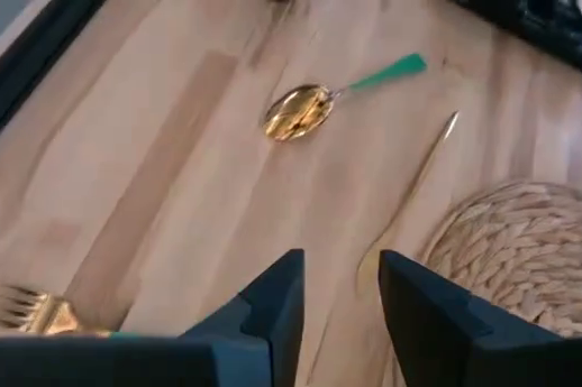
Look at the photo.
At which pixel can you see a gold fork, and how far away, in inches? If it isn't there, say skip. 2,303, 9 inches
